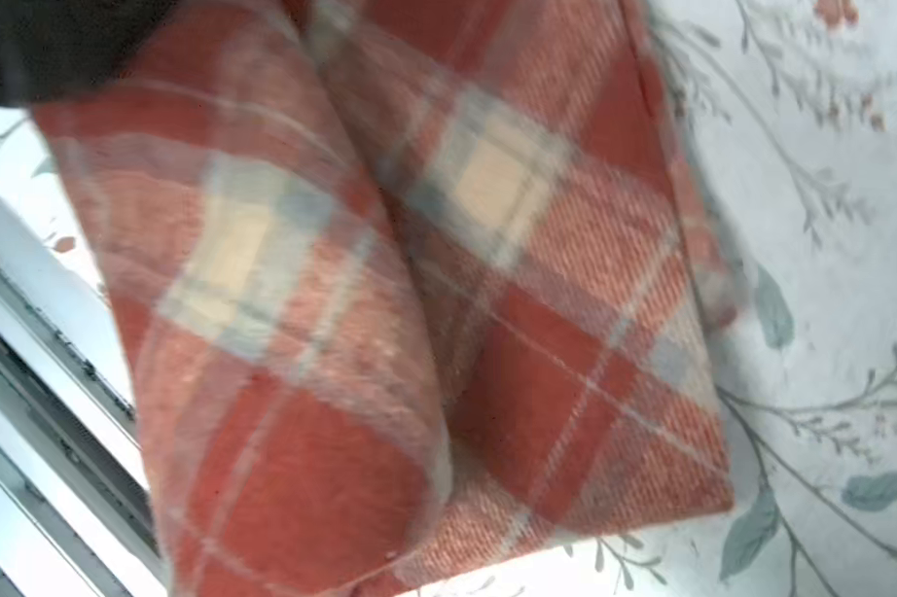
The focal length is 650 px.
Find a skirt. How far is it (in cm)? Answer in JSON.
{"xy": [391, 276], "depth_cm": 16.6}
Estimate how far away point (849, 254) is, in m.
0.21
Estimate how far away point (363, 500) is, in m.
0.15
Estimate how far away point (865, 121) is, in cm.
21.5
